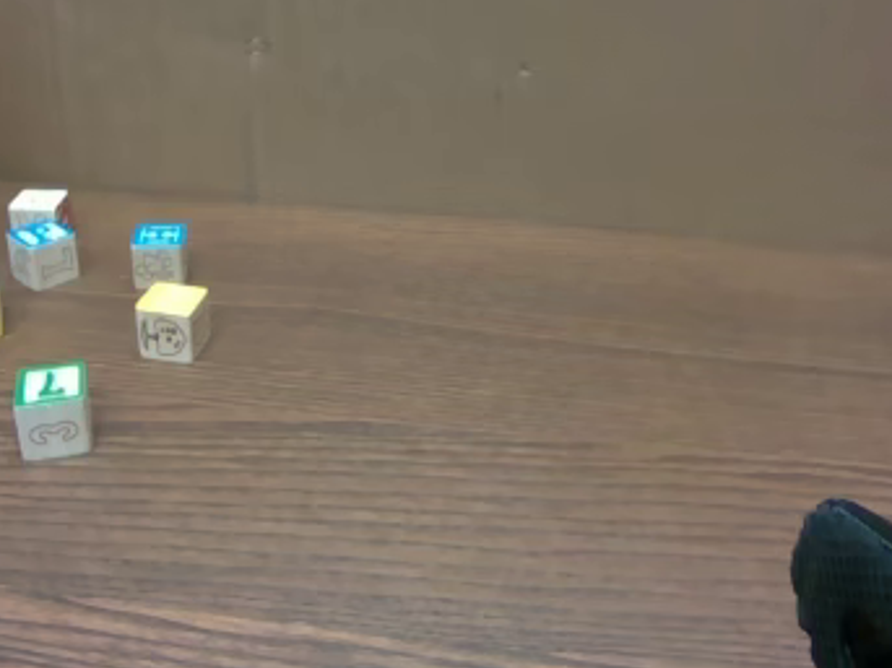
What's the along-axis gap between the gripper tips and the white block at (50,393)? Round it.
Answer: The along-axis distance from the fingertips to the white block at (50,393) works out to 23 cm.
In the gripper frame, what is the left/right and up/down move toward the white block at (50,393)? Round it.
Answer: The alignment correction needed for the white block at (50,393) in the gripper frame is 15 cm to the left and 15 cm down.
